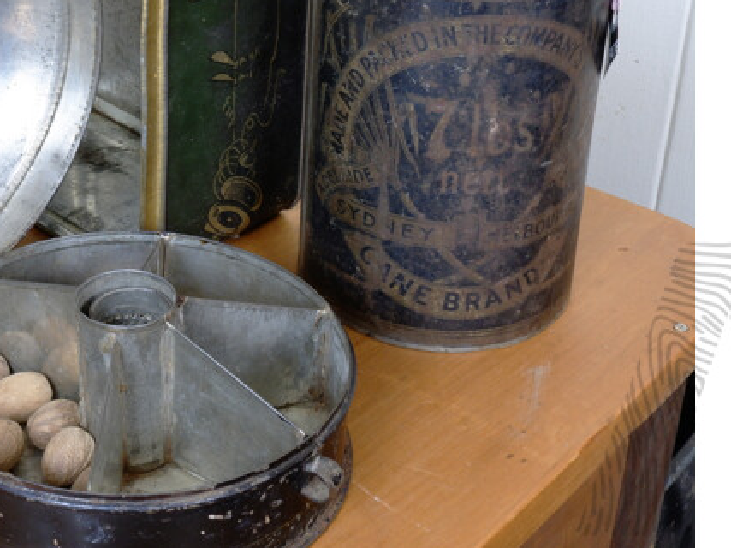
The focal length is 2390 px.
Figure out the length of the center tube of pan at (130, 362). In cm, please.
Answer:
8.8
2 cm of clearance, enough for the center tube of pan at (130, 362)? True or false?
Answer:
false
